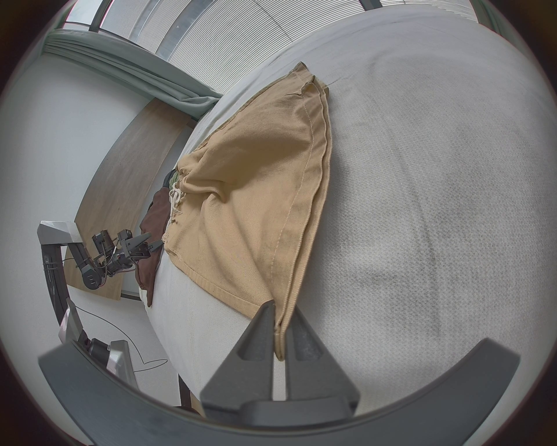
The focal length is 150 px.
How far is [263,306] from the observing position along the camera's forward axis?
8.0 cm

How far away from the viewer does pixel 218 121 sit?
1.538ft

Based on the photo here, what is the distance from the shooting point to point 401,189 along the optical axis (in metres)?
0.07

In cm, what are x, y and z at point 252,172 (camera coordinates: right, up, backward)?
(-2.8, 5.6, -15.9)

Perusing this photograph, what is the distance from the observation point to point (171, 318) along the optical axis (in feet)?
0.74

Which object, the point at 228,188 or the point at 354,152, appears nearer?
the point at 354,152

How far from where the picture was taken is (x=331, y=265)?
8.8 cm

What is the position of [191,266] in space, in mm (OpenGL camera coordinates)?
(-128, -64, -199)

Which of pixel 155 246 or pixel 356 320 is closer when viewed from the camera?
pixel 356 320

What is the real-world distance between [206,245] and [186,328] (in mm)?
140

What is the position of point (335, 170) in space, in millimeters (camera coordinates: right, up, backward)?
(44, 41, -107)

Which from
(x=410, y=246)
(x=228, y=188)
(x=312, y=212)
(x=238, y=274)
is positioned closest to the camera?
(x=410, y=246)

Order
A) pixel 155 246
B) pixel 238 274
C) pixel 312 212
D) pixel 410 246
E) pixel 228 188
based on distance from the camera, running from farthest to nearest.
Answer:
pixel 155 246 → pixel 228 188 → pixel 238 274 → pixel 312 212 → pixel 410 246

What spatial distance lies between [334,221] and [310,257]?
0.03 m

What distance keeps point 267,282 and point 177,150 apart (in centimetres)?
130.5

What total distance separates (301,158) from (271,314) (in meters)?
0.12

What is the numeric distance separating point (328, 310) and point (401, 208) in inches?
2.84

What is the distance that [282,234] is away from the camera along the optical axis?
9.9 centimetres

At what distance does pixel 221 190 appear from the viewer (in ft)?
0.64

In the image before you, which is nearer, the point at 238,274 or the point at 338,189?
the point at 338,189

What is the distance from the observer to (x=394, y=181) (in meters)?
0.08

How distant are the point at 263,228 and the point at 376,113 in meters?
0.14

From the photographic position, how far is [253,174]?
0.16 meters
